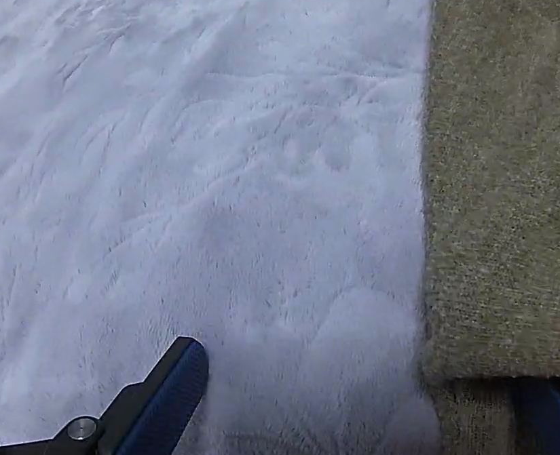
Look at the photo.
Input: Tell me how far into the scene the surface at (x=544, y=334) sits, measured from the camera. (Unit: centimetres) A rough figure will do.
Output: 8 cm
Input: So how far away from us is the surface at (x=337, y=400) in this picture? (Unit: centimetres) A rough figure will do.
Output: 10 cm
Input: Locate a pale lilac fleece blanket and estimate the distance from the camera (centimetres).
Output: (x=165, y=116), 16 cm
